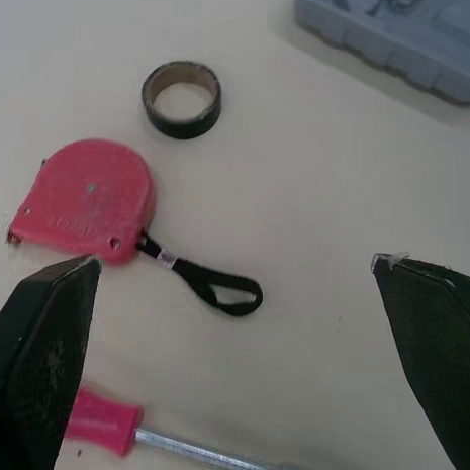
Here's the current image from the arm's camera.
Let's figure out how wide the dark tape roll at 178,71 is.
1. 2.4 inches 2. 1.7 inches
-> 2.
